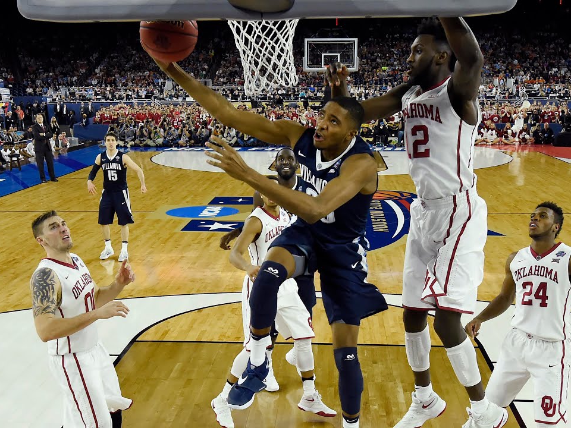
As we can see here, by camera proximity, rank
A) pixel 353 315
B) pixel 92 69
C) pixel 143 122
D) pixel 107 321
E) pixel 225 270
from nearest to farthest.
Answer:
pixel 353 315
pixel 107 321
pixel 225 270
pixel 143 122
pixel 92 69

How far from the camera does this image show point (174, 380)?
4645 millimetres

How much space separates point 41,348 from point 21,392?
2.74ft

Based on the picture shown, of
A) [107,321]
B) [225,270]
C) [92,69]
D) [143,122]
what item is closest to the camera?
[107,321]

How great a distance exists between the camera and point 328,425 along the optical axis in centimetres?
400

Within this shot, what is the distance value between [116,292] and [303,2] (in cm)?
206

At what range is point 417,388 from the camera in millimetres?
3836

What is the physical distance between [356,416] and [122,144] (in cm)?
2115

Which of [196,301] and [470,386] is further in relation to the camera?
[196,301]

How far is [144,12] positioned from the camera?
273cm

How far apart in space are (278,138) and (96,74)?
3416 cm

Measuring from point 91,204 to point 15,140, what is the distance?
928cm

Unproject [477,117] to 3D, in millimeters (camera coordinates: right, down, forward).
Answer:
(1098, -548, 3336)

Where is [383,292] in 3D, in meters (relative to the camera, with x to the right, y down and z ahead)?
(1.13, 0.91, 6.77)

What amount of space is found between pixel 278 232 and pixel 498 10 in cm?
236

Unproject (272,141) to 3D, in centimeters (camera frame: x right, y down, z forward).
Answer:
(-7, -42, 342)

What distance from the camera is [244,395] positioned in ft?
11.5

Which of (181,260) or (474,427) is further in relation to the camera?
(181,260)

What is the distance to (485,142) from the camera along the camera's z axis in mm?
23002

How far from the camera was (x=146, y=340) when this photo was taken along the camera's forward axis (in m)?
5.41

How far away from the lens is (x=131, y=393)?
4425 mm

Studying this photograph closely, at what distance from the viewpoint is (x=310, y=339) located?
4.21 meters
